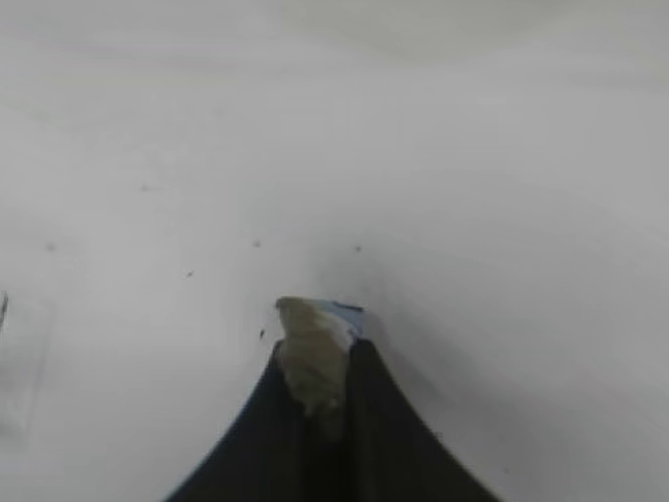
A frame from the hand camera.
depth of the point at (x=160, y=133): 13.5 centimeters.
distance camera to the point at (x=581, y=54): 13.0 centimeters.
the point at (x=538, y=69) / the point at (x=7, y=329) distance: 11.6 centimeters.
